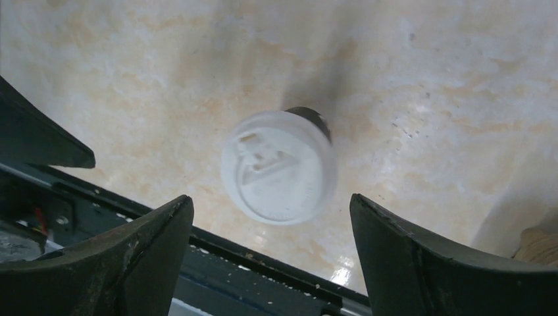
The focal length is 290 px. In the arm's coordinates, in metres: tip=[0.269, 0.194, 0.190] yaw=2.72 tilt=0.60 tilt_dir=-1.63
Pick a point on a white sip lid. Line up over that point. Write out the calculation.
White sip lid: at (278, 164)
Spot straight below the gripper: (291, 166)
Offset right in the image ≈ -0.010 m
Offset up in the image ≈ 0.000 m
Image right, in the arm's axes = (cos(yaw), sin(yaw)) = (cos(2.72), sin(2.72)) = (-0.912, 0.409)
Image up, in the arm's axes = (-sin(yaw), cos(yaw)) = (-0.409, -0.912)
Move = offset right · image right + offset up · image up = -0.010 · (-0.912, 0.409) + 0.000 · (-0.409, -0.912) = (0.009, -0.004) m
Target = tip + move = (0.269, 0.194) + (0.009, -0.004) = (0.278, 0.190) m
Distance to move = √(0.009² + (-0.004)²) = 0.010 m
Lined up before the move (within 0.02 m)? 0.010 < 0.02, so yes
